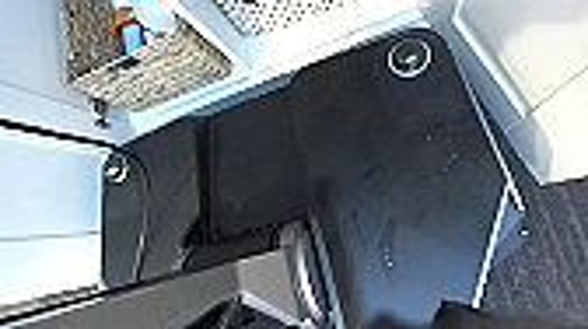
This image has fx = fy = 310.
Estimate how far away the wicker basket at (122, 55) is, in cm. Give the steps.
Actual size: about 33.1 cm
Edge pixels: (68, 40), (209, 81)
Size in pixels = sqrt((209 - 68)^2 + (81 - 40)^2) = 147 px
Depth = focal length * actual size / size in pixels = 310 * 33.1 / 147 = 69.8 cm
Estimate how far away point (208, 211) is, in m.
0.500
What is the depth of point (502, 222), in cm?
34.2
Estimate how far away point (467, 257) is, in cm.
34.1
